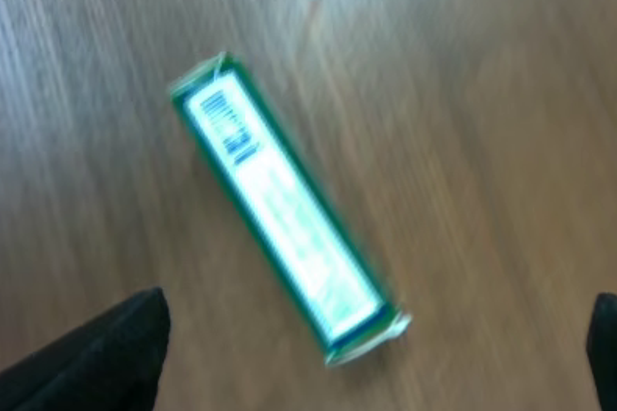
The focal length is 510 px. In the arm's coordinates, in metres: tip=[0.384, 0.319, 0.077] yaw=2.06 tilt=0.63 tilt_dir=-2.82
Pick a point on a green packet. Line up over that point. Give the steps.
Green packet: at (353, 314)
Spot straight below the gripper: (357, 286)
Gap right in the picture ≈ -0.001 m
Gap up in the picture ≈ -0.008 m
Picture right, in the arm's axes = (cos(yaw), sin(yaw)) = (cos(2.06), sin(2.06)) = (-0.470, 0.883)
Picture up, in the arm's axes = (-sin(yaw), cos(yaw)) = (-0.883, -0.470)
Move = gap right × picture right + gap up × picture up = -0.001 × (-0.470, 0.883) + (-0.008) × (-0.883, -0.470) = (0.008, 0.003) m
Goal = tip + move = (0.384, 0.319) + (0.008, 0.003) = (0.392, 0.322) m
Distance to move = √(0.008² + 0.003²) = 0.009 m
Lined up already (within 0.02 m)? 0.009 < 0.02, so yes
